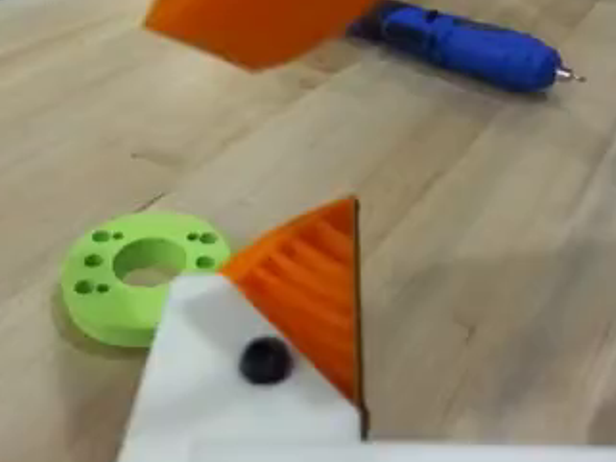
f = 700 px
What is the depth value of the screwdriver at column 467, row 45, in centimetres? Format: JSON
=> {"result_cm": 57}
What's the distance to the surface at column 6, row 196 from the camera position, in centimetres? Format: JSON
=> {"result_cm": 45}
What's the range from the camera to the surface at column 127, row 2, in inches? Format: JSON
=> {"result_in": 26}
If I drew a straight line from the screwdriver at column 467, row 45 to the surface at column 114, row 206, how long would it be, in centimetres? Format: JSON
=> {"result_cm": 32}
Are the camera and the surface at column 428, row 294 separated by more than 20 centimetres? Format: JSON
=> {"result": true}
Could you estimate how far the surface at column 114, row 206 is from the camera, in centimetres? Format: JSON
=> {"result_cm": 44}
